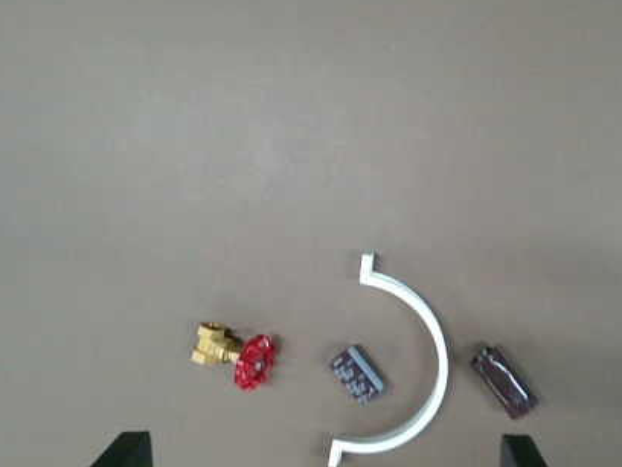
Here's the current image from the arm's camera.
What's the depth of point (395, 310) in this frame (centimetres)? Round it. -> About 54 cm
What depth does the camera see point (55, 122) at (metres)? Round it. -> About 0.60 m
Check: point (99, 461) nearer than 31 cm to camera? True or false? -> True
